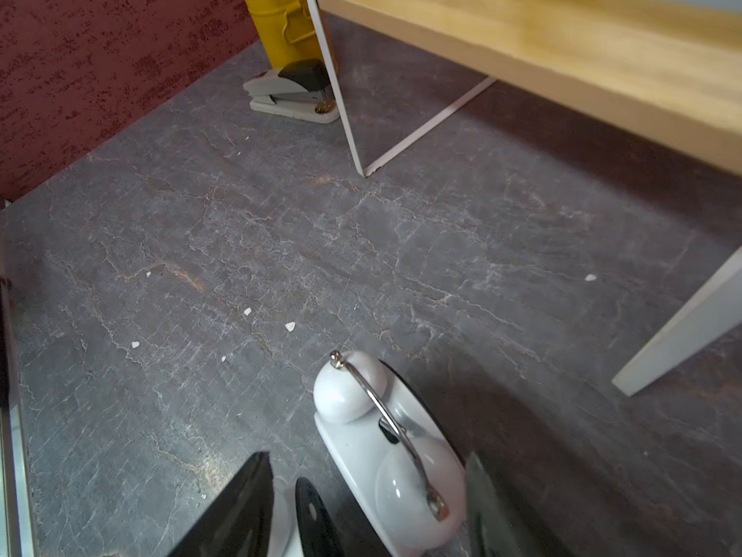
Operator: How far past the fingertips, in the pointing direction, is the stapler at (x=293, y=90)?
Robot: 41.6 centimetres.
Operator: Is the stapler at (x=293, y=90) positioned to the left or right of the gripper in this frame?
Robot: Left.
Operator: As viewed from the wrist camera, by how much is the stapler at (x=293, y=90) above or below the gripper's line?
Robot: Up 10.4 centimetres.
